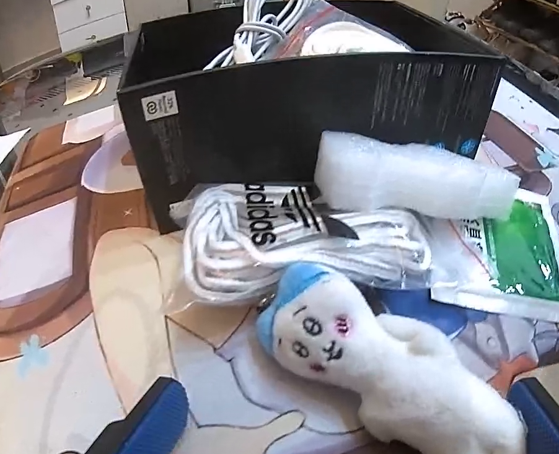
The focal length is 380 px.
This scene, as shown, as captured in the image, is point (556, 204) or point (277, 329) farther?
point (556, 204)

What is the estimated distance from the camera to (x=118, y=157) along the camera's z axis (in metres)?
0.23

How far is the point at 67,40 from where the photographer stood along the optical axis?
57.22 inches

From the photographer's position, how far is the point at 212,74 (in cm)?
13.0

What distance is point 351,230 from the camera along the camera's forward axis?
0.432 feet

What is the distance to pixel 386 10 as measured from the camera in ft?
0.76

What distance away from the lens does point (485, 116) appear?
175 mm

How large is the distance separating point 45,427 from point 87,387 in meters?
0.03

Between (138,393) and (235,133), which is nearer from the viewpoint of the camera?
(138,393)

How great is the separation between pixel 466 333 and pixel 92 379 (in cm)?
14.7

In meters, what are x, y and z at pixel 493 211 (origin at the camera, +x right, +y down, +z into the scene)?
(0.096, -0.009, 0.152)

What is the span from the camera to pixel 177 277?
15.8cm

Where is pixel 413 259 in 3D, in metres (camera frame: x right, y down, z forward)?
(0.050, 0.012, 0.136)

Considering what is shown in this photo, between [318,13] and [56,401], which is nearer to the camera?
[56,401]

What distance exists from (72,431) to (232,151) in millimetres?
126

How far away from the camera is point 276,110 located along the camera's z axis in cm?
14.7

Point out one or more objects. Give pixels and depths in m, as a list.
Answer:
- black box (313, 131): 0.159 m
- plush doll (393, 385): 0.095 m

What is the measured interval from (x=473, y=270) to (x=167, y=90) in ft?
0.47
